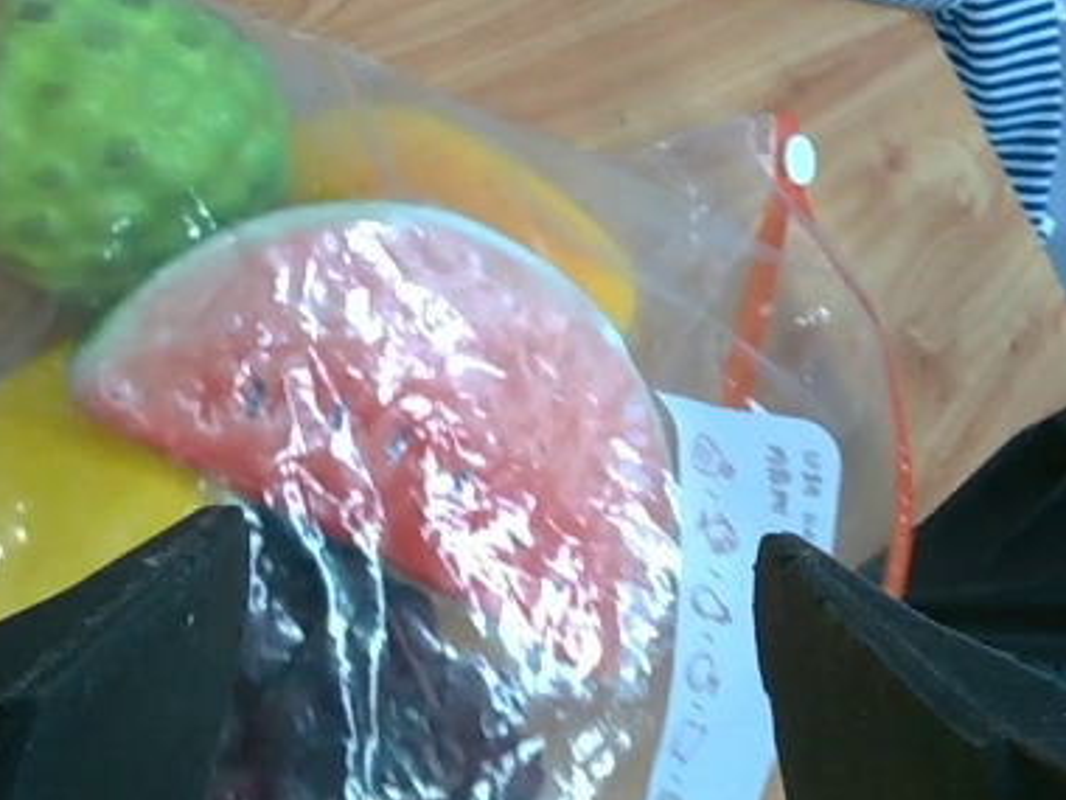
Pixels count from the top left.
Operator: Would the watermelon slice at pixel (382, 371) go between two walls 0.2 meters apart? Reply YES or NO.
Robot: YES
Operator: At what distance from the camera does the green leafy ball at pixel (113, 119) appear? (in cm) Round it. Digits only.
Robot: 23
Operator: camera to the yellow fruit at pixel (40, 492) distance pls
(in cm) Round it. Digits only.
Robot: 22
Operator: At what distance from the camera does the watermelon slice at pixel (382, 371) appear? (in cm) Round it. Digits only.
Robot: 24
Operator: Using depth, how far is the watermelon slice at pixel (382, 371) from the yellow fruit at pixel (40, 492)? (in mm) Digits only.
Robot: 74
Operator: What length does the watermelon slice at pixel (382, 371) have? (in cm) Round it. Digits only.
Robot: 13
